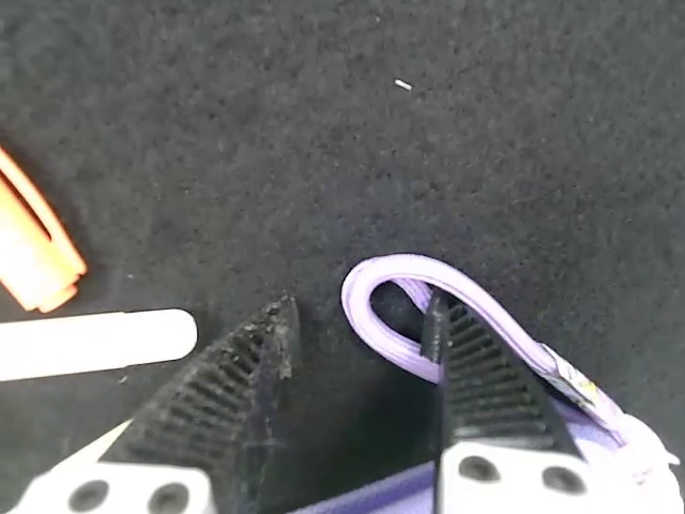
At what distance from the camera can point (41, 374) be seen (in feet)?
0.419

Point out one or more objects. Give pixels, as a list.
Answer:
- pouch [369,496]

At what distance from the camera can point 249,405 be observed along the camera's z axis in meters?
0.099

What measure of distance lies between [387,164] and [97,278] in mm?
84

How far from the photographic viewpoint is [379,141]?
0.433 ft

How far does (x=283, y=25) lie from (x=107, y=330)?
91 mm

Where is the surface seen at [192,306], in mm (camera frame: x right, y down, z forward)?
(-40, 15, 135)

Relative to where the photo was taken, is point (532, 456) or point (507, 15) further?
point (507, 15)

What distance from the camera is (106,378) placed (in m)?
0.134

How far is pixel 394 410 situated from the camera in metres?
0.150

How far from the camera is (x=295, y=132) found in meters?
0.128

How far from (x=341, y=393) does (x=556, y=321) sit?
70mm

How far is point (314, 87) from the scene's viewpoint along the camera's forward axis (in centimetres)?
12.7

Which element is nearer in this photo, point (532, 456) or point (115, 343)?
point (532, 456)

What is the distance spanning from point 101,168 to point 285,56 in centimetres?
5.5

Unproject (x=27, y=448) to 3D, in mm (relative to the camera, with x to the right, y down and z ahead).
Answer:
(-86, 55, 135)

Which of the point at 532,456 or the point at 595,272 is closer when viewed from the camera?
the point at 532,456

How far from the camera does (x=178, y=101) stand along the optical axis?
0.123 m
